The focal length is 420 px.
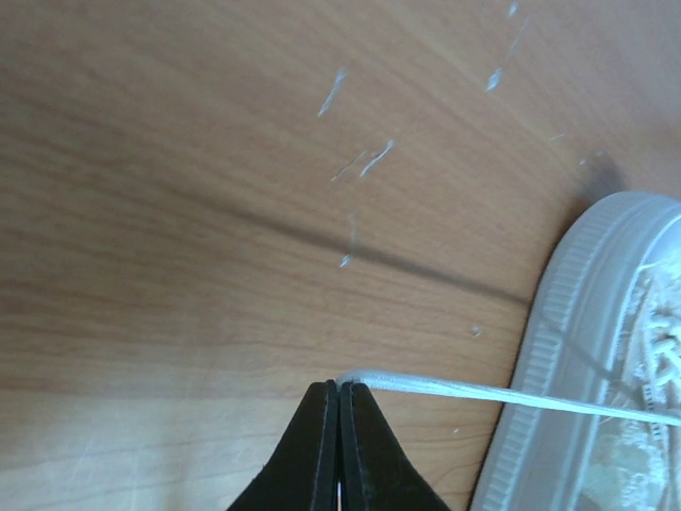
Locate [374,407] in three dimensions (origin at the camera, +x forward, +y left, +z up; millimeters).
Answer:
(79, -7, -28)

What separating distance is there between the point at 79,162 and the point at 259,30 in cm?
6.6

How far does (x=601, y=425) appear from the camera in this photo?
0.195 m

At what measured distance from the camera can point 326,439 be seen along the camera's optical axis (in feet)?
0.234

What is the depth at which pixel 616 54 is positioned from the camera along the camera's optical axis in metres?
0.266

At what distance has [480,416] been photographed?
0.698ft

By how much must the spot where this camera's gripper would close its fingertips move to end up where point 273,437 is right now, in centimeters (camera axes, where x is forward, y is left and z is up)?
(4.8, 2.2, -2.7)

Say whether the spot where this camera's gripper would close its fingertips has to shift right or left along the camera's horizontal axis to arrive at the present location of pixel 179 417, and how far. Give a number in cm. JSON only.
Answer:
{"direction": "left", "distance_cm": 4.8}

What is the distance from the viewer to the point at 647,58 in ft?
0.962

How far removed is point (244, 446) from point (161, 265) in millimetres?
66

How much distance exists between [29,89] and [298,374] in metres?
0.111

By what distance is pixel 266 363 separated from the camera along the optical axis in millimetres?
139

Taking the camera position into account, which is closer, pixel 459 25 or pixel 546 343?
pixel 459 25

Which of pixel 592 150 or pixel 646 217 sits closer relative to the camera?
pixel 646 217

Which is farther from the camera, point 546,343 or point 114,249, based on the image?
point 546,343

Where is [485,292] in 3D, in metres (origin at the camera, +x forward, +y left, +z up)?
(0.206, -0.074, -0.017)

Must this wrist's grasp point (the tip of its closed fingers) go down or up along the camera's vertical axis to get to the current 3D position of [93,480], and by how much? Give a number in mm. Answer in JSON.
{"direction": "down", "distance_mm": 26}

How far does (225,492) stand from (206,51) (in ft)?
0.447

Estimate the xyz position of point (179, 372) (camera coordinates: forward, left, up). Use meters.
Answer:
(0.122, 0.046, -0.034)

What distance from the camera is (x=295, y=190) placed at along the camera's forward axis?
14.0cm

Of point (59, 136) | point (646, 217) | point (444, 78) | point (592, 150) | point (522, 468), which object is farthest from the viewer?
point (592, 150)

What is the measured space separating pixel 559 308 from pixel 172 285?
0.198m

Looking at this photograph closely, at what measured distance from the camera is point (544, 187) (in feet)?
0.752

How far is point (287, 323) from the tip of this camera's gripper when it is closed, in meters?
0.052

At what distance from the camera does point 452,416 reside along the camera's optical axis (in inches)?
7.84

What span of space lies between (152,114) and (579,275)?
0.718 feet

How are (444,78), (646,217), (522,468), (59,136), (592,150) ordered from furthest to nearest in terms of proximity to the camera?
(592,150) > (646,217) > (522,468) > (444,78) > (59,136)
